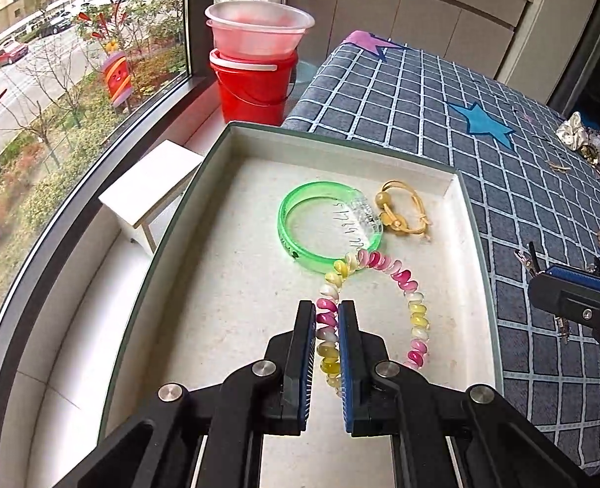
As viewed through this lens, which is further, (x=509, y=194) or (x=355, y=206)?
(x=509, y=194)

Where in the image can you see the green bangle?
(324, 225)

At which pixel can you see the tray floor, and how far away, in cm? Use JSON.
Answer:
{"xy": [236, 289], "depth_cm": 19.0}

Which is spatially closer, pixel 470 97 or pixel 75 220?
pixel 470 97

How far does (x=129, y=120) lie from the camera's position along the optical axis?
830mm

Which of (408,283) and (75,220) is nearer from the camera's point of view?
(408,283)

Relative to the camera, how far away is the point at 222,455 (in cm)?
5.1

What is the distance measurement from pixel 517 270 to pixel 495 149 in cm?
19.7

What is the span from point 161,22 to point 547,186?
44.97 inches

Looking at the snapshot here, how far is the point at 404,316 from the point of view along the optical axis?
187mm

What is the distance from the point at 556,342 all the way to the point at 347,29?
1.50m

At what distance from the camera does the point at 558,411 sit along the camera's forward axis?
0.15 m

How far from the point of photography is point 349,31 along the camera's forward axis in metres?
1.19

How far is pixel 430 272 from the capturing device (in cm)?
20.9

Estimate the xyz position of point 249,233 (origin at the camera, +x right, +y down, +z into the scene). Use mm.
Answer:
(-36, -7, 215)

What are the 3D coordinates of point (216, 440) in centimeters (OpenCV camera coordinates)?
(-1.9, 4.3, 5.4)

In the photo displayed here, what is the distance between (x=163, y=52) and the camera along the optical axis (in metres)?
0.84

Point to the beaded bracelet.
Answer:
(376, 309)

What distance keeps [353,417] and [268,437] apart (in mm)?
102

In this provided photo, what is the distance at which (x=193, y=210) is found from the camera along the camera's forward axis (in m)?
0.20
